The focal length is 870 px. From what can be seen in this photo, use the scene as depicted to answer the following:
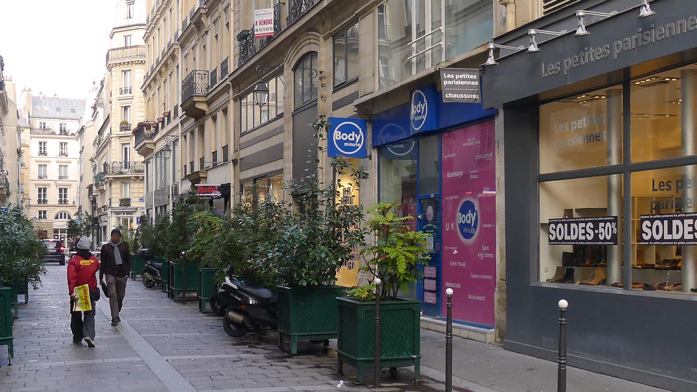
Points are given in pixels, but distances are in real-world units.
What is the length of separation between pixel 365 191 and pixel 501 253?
245 inches

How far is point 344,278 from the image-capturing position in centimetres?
2020

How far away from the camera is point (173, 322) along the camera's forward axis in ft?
54.9

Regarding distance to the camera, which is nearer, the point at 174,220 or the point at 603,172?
the point at 603,172

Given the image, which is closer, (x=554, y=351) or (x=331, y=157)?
(x=554, y=351)

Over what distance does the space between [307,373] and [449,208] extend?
5448mm

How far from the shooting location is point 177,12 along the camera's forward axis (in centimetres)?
4455

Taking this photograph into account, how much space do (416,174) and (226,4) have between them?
736 inches

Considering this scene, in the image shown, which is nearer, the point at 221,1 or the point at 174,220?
the point at 174,220

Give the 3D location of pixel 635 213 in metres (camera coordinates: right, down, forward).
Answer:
(3.39, 0.20, 10.30)

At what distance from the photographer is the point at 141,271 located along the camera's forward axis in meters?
32.6

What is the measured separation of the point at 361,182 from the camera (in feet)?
62.3

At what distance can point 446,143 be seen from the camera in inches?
604

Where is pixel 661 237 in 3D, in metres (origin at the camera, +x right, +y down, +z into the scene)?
(3.51, 0.47, 9.80)

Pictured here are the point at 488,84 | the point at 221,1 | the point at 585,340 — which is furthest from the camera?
the point at 221,1

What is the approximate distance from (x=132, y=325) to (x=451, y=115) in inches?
277

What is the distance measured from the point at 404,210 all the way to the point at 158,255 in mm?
12532

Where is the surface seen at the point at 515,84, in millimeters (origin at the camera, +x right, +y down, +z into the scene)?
(2349, -1572, 12225)

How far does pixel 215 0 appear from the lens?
1366 inches

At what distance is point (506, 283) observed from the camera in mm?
12690

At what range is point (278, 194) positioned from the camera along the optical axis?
2624cm

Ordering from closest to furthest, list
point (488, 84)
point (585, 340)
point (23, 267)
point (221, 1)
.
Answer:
point (585, 340), point (488, 84), point (23, 267), point (221, 1)

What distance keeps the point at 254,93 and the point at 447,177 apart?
14.9 metres
